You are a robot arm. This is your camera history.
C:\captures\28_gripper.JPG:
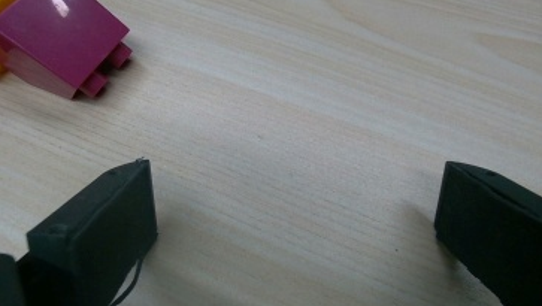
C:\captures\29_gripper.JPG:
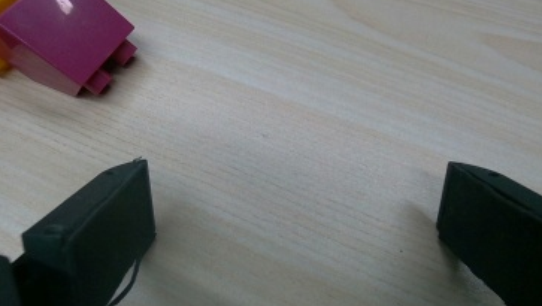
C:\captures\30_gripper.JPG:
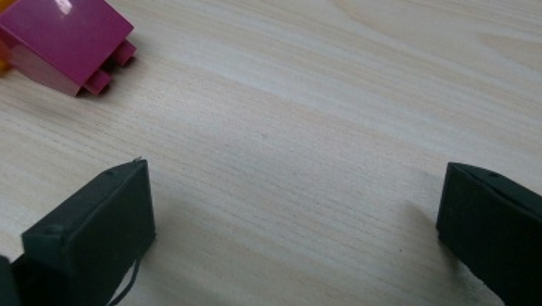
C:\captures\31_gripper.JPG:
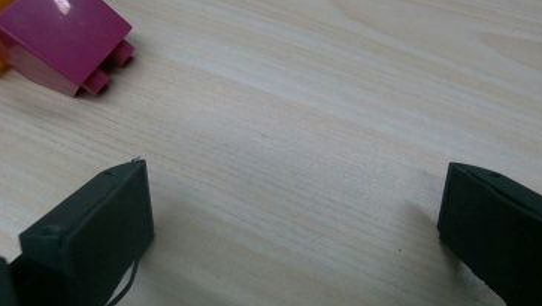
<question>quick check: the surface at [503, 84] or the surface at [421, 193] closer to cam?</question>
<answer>surface at [421, 193]</answer>
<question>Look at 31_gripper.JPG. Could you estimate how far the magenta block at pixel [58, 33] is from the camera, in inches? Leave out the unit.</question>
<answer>4.2</answer>
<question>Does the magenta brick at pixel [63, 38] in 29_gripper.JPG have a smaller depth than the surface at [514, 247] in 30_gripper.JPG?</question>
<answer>Nope</answer>
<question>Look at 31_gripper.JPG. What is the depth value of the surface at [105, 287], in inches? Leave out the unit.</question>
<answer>2.5</answer>
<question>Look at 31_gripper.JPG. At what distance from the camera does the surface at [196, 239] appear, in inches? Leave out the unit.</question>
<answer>3.9</answer>
